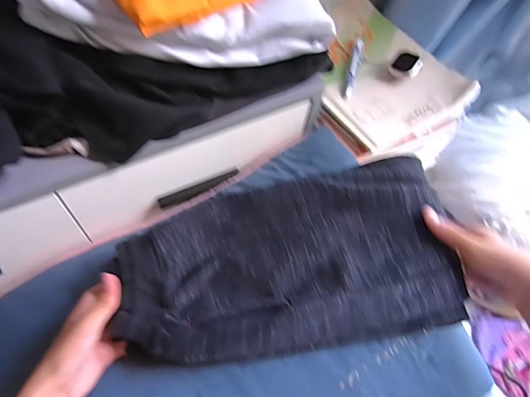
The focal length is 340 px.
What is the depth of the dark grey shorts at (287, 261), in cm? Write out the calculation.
Edges: (106, 331), (456, 259)
Physical size across the view ≈ 41.7 cm
Size in the image = √((456 - 106)² + (331 - 259)²) = 357 px
Depth = focal length × physical size / size in the image = 340 × 41.7 / 357 = 39.7 cm
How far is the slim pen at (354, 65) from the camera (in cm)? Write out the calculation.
Edges: (361, 38), (344, 98)
Physical size across the view ≈ 10.3 cm
Size in the image = √((361 - 344)² + (98 - 38)²) = 62 px
Depth = focal length × physical size / size in the image = 340 × 10.3 / 62 = 56.5 cm
